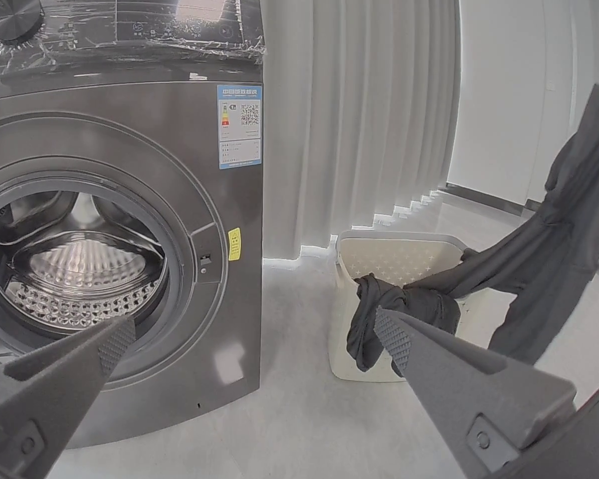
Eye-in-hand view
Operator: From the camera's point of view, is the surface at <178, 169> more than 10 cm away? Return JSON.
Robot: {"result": true}
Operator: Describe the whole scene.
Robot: A dark grey front-loading washing machine stands on the left with its metal drum visible. To its right, a cream basket holds dark fabric on a pale floor, with more dark fabric stretching up to the right. Grey curtains hang behind, and two dark gripper jaws reach in from the bottom.
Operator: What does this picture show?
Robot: A gripper's two jaws are in front of an open washing machine and a laundry basket with dark clothing in it.
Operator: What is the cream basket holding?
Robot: Dark clothing or fabric
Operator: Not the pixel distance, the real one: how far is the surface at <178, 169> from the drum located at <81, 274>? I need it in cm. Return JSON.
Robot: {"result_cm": 43.6}
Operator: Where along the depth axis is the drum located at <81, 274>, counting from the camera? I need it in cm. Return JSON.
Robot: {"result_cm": 47.4}
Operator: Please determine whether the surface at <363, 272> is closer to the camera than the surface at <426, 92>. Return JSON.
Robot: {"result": true}
